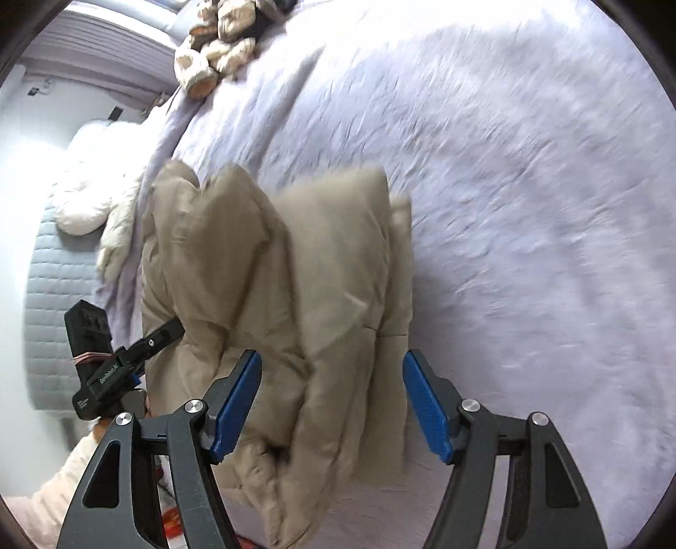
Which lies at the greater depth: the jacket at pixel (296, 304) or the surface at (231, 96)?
The surface at (231, 96)

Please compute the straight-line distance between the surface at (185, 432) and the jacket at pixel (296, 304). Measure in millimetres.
83 mm

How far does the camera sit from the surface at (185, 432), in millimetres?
61 mm

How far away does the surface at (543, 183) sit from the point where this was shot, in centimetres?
12.8 cm

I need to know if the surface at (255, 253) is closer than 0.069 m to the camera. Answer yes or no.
No

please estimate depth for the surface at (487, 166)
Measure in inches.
6.0 in

